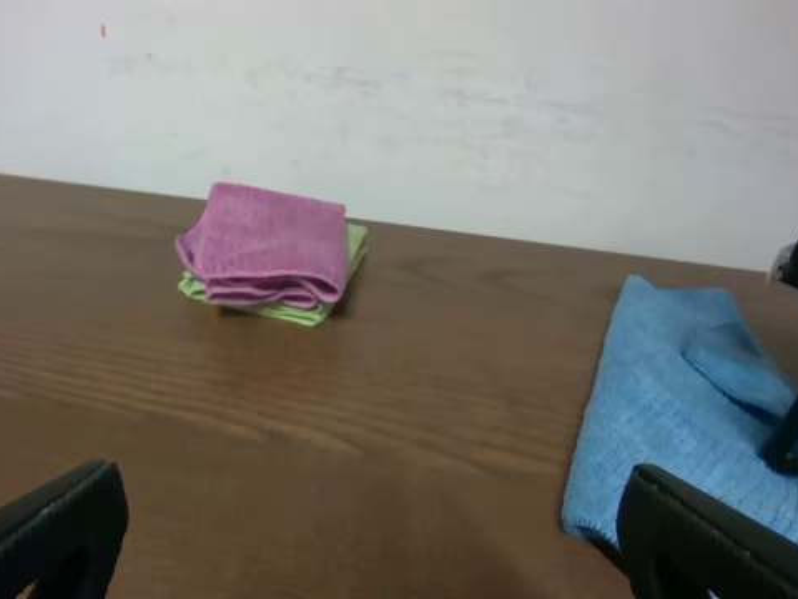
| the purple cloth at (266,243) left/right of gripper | Left |
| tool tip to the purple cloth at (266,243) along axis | 0.33 metres |
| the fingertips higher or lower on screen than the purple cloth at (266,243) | Lower |
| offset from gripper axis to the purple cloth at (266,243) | Left by 0.08 metres and down by 0.08 metres |
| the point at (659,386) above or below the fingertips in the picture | Above |
